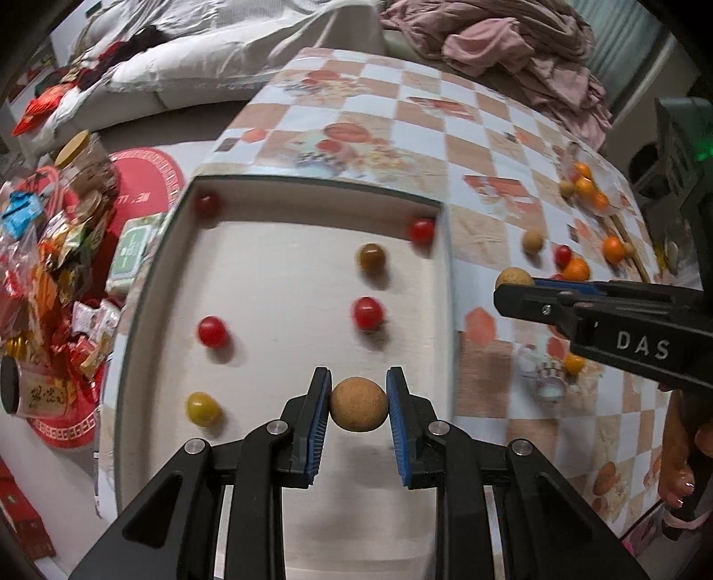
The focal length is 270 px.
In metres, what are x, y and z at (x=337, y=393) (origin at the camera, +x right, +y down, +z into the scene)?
(-0.009, 0.037, 0.109)

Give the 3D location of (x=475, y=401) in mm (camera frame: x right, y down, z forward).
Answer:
(88, 73, 186)

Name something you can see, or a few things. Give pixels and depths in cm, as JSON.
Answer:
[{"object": "brown fruit", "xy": [359, 405], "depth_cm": 10.4}, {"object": "tray", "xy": [286, 283], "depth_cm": 19.4}]

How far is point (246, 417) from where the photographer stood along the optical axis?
0.514 ft

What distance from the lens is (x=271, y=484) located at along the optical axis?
0.05 meters

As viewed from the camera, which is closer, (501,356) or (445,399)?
(445,399)

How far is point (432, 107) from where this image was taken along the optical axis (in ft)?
1.02

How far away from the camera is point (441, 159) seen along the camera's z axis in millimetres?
268

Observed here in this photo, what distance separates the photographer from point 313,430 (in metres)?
0.08

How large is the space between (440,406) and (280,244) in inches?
6.47

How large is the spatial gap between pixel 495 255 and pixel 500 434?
0.16m

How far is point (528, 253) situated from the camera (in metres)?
0.23

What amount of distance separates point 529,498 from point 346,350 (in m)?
0.15

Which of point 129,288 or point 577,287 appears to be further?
point 129,288

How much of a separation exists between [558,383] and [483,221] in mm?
173

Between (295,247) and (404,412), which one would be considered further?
(295,247)

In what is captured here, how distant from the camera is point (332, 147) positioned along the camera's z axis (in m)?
0.25

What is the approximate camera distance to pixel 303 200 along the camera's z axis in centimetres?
21.0
